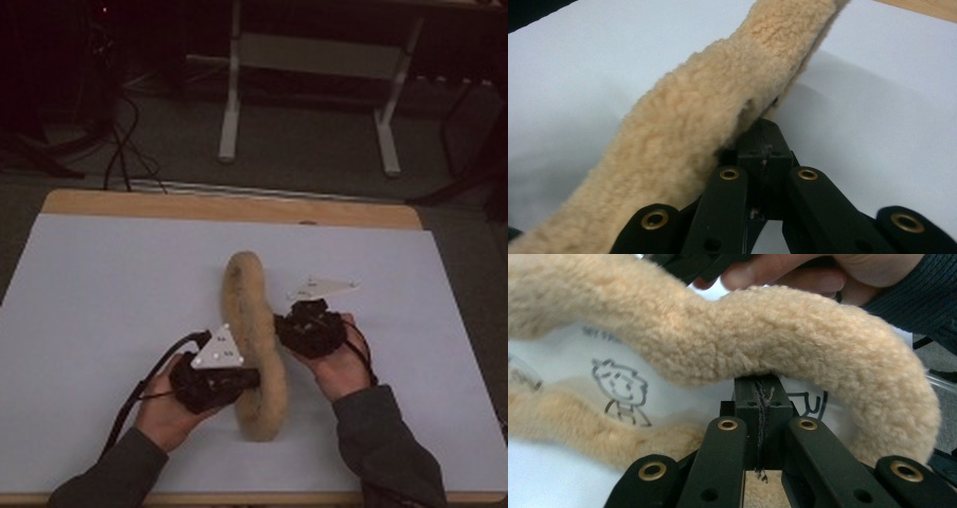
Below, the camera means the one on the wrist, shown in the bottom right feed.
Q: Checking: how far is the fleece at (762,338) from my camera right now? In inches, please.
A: It's 3.4 in away.
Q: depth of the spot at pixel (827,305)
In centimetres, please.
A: That's 8.8 cm.
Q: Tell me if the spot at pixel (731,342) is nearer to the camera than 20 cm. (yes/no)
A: yes
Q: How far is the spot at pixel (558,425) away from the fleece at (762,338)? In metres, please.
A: That's roughly 0.147 m.
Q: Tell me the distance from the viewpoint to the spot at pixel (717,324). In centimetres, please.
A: I'd say 8.9 cm.
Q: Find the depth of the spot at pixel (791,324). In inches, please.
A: Roughly 3.3 in from the viewpoint.
